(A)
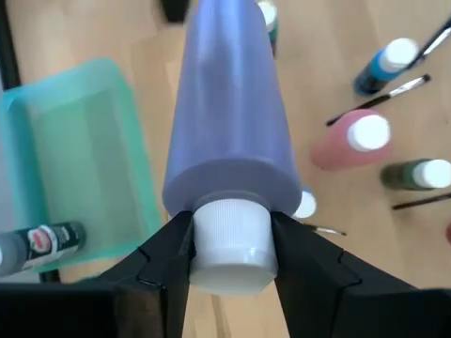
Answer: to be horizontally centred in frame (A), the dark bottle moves right.
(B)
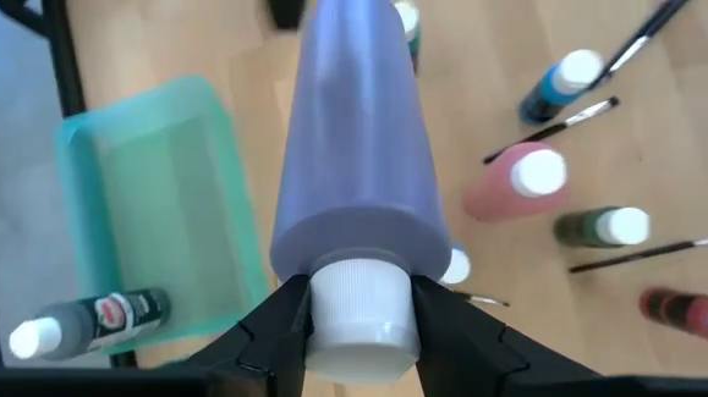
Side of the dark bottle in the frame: left.
